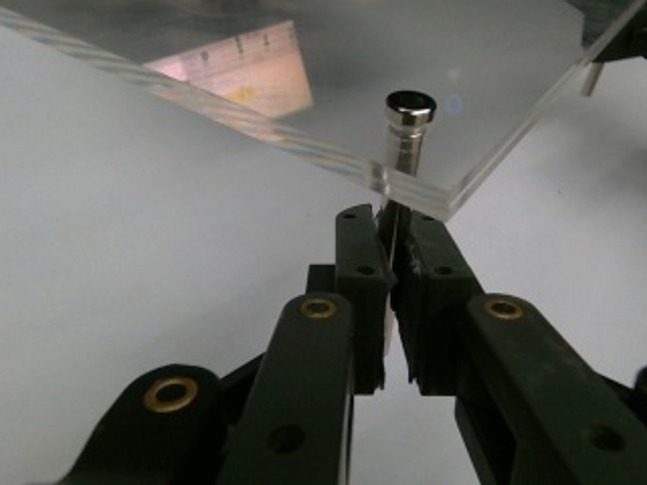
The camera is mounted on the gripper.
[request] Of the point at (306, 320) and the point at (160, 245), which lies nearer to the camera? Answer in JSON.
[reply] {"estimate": "point at (306, 320)"}
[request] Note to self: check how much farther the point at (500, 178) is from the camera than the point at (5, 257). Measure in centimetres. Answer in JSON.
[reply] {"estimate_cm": 8.5}
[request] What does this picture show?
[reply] A dark two-fingered gripper is by a shiny metal pin-like object at the corner of a clear sheet, above a pale surface.
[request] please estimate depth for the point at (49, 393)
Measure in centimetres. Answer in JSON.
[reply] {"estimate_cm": 12.5}
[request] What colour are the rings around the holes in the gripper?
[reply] Brass or gold
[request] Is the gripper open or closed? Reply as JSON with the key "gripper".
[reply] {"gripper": "closed"}
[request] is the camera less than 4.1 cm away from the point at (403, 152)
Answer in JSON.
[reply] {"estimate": false}
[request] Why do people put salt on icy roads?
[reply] Salt lowers the freezing point of water, which helps the ice melt.
